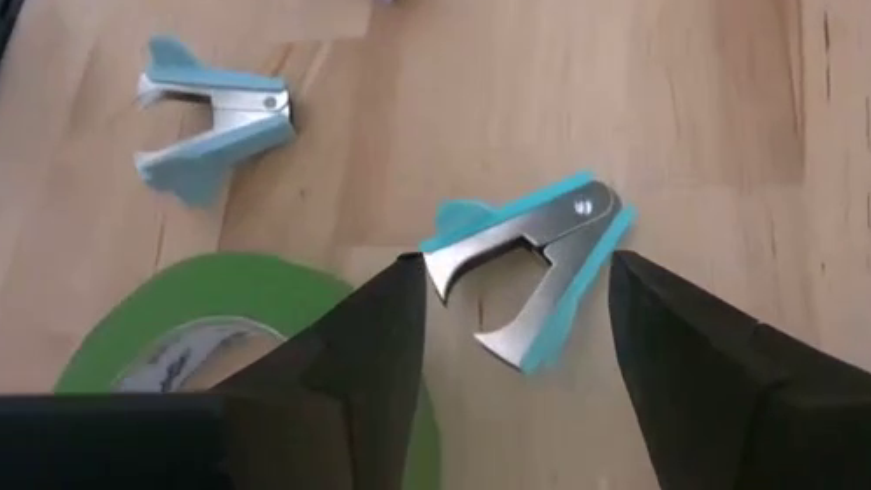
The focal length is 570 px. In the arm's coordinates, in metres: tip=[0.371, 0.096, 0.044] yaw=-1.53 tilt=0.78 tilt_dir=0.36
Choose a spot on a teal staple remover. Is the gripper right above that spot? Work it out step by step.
Teal staple remover: pixel (571, 214)
Spot straight below the gripper: (558, 308)
Gap right in the picture ≈ 0.005 m
Gap up in the picture ≈ 0.026 m
Picture right, in the arm's axes = (cos(yaw), sin(yaw)) = (cos(-1.53), sin(-1.53)) = (0.041, -0.999)
Picture up, in the arm's axes = (-sin(yaw), cos(yaw)) = (0.999, 0.041)
Move = gap right · picture right + gap up · picture up = 0.005 · (0.041, -0.999) + 0.026 · (0.999, 0.041) = (0.026, -0.004) m
New position = tip + move = (0.371, 0.096) + (0.026, -0.004) = (0.397, 0.092) m
Length of the move = √(0.026² + (-0.004)²) = 0.026 m
Lined up (within 0.02 m)? 0.026 ≥ 0.02, so no
